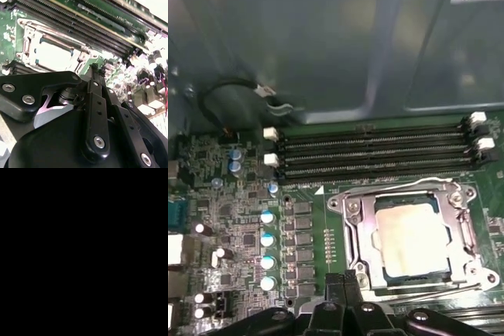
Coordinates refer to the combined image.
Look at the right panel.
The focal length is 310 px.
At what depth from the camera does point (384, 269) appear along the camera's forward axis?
191 mm

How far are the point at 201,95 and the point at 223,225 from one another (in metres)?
0.086

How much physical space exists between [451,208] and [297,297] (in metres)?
0.115

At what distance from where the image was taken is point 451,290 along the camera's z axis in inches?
7.46

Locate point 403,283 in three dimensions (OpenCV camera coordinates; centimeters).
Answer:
(4.1, 7.0, 19.0)

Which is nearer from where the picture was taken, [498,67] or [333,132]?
[498,67]

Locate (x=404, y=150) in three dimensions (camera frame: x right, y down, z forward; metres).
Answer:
(0.049, -0.013, 0.224)

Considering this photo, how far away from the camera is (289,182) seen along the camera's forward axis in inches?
8.43

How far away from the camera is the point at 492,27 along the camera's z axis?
161 mm

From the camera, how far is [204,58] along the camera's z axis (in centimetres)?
16.2

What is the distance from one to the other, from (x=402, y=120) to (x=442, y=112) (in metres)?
0.030

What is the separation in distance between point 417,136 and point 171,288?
187mm

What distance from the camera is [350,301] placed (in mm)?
123

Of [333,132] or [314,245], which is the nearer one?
[314,245]

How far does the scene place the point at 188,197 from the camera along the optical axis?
0.693 feet

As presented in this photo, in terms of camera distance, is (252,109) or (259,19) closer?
(259,19)

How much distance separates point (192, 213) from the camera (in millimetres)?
207

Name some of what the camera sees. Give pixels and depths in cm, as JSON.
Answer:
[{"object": "cpu cover", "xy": [354, 231], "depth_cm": 20.0}]
